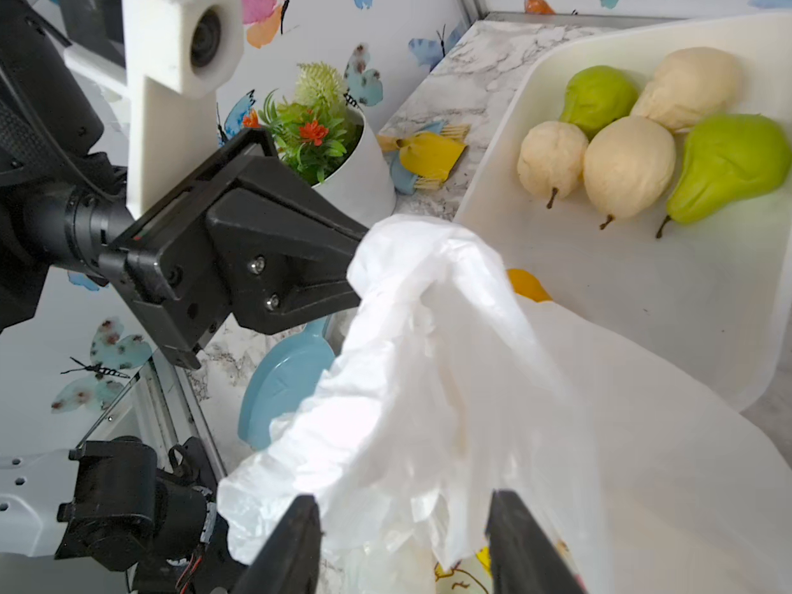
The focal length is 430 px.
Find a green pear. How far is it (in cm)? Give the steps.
Position in the image: (735, 155)
Edge pixels: (695, 124), (728, 203)
Apparent size = sqrt((728 - 695)^2 + (203 - 124)^2) = 86 px
Real size ≈ 6.5 cm
Depth = focal length * real size / apparent size = 430 * 6.5 / 86 = 32.5 cm
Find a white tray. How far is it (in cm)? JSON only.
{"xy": [692, 292], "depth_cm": 34.4}
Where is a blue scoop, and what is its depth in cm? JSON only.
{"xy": [285, 378], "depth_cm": 50.9}
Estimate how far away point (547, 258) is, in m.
0.422
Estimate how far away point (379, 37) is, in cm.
69.5
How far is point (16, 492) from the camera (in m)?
0.322
